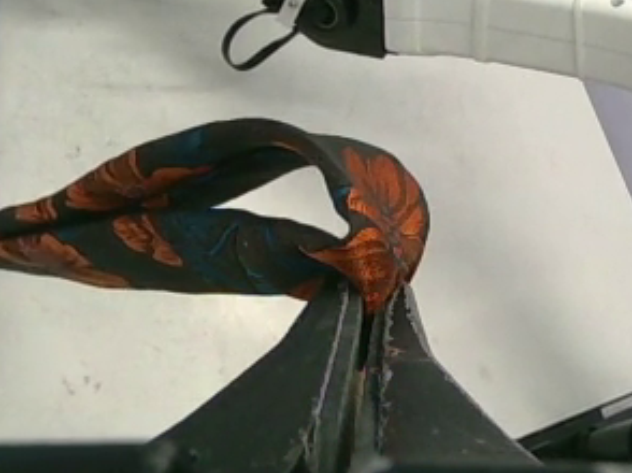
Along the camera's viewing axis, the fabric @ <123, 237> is 186 mm out.
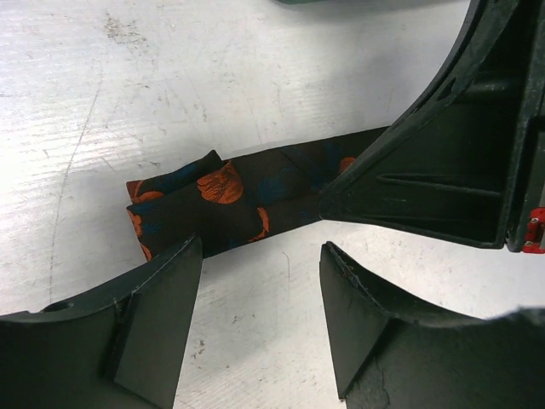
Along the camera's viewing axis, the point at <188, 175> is 178 mm out.
